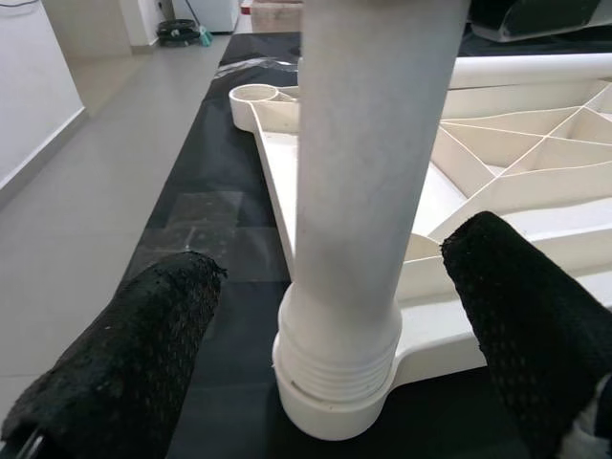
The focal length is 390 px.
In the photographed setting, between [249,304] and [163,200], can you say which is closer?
[249,304]

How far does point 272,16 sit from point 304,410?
1103mm

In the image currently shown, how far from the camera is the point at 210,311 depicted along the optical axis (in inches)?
3.83

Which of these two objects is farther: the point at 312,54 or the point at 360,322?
the point at 360,322

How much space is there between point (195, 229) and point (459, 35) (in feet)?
0.833

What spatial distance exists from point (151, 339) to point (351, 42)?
0.220 ft

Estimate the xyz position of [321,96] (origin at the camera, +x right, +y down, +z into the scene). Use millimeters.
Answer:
(3, -30, 87)

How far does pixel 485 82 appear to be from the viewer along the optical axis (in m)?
0.397

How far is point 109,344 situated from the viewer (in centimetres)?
6.0

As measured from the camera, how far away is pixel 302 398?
0.508 ft

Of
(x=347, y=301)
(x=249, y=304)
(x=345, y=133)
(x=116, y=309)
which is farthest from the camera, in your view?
(x=249, y=304)

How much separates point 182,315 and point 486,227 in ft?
0.226

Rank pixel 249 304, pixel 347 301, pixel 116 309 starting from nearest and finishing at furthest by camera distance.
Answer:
pixel 116 309, pixel 347 301, pixel 249 304

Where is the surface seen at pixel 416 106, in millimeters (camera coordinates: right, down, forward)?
(23, -27, 85)

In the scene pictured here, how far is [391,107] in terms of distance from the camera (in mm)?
83

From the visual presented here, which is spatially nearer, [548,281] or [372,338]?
[548,281]

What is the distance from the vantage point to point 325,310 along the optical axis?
12.8cm

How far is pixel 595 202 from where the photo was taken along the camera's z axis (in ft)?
0.983

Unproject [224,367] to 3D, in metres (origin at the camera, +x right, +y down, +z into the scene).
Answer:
(-0.046, 0.073, 0.207)

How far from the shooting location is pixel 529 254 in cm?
7.7

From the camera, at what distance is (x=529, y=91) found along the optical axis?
1.378ft

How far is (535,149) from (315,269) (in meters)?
0.297

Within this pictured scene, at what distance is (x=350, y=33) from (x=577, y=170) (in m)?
0.292
